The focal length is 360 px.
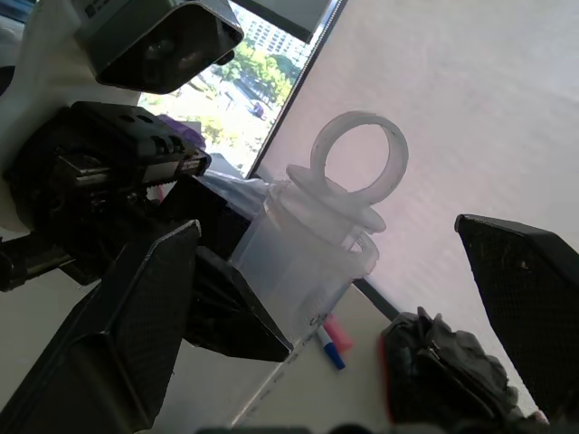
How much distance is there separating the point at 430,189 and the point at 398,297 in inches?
8.66

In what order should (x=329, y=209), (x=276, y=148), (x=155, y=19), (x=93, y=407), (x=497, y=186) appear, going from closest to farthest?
(x=93, y=407)
(x=155, y=19)
(x=329, y=209)
(x=497, y=186)
(x=276, y=148)

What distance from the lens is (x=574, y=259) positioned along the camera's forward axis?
2.75 inches

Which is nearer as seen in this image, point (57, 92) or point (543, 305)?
point (543, 305)

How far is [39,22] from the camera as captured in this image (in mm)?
103

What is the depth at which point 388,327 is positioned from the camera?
505mm

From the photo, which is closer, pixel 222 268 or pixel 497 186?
pixel 222 268

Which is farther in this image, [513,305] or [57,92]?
[57,92]

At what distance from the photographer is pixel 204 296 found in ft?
0.379

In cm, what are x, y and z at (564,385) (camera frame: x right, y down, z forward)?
(5.1, 3.1, 6.5)

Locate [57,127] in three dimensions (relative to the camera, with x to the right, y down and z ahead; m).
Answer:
(-0.076, -0.030, 0.117)

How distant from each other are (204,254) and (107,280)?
5.5cm

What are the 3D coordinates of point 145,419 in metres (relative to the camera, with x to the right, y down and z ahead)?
(-0.026, 0.038, 0.066)

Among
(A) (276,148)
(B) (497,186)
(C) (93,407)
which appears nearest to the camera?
(C) (93,407)

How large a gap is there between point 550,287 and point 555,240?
0.014 meters

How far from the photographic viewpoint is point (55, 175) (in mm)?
112

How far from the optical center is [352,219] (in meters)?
0.120

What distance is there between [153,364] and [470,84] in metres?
0.692

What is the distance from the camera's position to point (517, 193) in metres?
0.567

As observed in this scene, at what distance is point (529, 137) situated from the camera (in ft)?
1.818

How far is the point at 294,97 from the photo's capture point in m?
0.839

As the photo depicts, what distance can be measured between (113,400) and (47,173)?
84 mm

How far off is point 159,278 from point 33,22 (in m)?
0.090
